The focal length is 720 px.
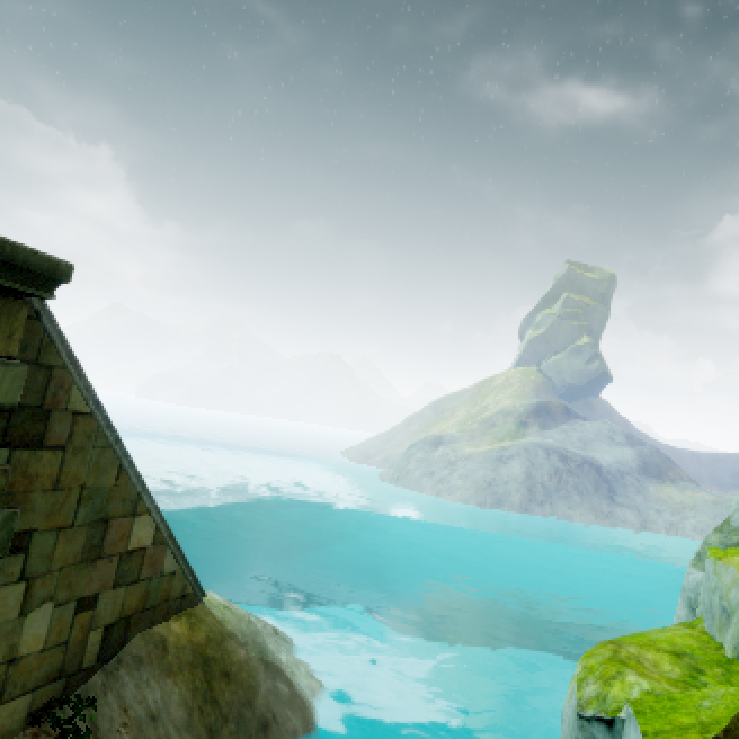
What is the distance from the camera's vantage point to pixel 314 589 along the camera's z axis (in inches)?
1574

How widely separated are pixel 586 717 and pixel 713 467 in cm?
7359

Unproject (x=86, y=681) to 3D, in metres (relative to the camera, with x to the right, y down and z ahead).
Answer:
(-2.87, 3.22, 8.49)

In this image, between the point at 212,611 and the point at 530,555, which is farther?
the point at 530,555

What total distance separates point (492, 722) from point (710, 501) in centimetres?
4061

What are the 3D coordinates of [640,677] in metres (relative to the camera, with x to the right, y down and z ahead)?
(2.21, 2.43, 5.81)

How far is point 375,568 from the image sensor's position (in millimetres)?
40764

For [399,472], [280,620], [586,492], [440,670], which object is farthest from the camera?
[399,472]

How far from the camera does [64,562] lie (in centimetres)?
775

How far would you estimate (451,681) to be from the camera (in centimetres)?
1408

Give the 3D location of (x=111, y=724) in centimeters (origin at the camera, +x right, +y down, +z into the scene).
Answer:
(-256, 360, 835)

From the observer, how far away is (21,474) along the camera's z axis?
6.96 m

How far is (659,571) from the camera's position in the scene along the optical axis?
39465mm

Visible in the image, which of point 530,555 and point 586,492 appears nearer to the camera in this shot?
point 530,555

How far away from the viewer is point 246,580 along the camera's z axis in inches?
1775

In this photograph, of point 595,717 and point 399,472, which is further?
point 399,472

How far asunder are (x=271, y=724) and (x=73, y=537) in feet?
12.9

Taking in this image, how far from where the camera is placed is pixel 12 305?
641cm

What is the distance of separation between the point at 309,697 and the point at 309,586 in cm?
2971

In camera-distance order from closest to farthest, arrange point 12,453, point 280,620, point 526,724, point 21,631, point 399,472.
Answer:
point 12,453, point 21,631, point 526,724, point 280,620, point 399,472

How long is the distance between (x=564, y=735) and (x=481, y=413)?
64.8m

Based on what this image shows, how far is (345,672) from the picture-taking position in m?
13.6

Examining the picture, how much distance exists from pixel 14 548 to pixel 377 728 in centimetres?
691
